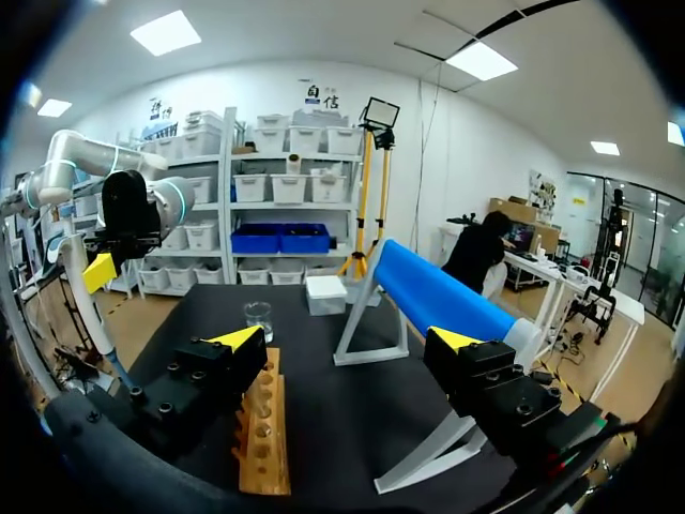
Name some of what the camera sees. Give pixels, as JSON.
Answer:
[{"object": "clear beaker", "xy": [258, 320]}]

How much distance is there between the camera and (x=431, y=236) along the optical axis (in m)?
2.748

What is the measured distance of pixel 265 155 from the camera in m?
1.641

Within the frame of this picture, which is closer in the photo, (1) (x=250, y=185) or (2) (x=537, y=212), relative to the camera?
(1) (x=250, y=185)

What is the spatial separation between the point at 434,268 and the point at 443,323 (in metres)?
0.070

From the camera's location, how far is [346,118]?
2.151 m

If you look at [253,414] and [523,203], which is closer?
[253,414]

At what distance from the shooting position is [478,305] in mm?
162

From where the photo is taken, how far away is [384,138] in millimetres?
1849

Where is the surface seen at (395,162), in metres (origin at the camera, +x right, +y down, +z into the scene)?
(0.551, -0.997, 2.396)

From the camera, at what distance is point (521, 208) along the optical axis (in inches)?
103.11

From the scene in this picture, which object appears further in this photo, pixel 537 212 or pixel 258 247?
pixel 537 212

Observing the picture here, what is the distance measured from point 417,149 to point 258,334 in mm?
2766

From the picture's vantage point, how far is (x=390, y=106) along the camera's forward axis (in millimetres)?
1502

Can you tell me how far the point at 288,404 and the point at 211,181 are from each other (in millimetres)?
1955

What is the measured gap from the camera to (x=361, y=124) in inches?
62.22

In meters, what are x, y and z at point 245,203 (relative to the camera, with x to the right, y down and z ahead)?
(-0.841, -0.382, 1.720)

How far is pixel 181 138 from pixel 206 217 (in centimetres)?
88.7
